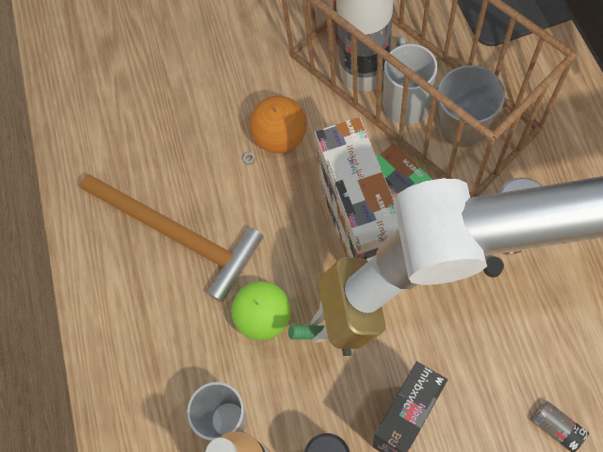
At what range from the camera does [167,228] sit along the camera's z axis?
1.080 m

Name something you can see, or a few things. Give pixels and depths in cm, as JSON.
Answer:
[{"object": "cup", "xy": [473, 98], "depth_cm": 110.3}, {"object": "box", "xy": [354, 188], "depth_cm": 89.7}]

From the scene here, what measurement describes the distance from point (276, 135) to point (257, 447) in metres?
0.438

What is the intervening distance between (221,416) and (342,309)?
285 millimetres

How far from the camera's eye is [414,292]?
41.13 inches

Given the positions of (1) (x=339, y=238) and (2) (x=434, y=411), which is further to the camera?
(1) (x=339, y=238)

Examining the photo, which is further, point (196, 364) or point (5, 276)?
point (5, 276)

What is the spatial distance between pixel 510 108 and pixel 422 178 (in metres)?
0.171

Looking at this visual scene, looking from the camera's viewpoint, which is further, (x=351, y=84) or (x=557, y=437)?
(x=351, y=84)

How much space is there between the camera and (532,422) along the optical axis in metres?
0.973

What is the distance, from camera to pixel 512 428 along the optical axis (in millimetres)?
972

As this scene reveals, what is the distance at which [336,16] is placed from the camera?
3.197 ft

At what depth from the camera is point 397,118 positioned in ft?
3.692

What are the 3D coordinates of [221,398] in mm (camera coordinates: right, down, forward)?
(-103, 224, 983)

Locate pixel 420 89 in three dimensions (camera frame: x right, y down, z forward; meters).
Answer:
(0.164, -0.188, 1.046)

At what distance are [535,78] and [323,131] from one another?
40.8 cm

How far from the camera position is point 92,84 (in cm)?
120.4

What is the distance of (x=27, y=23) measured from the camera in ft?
4.119
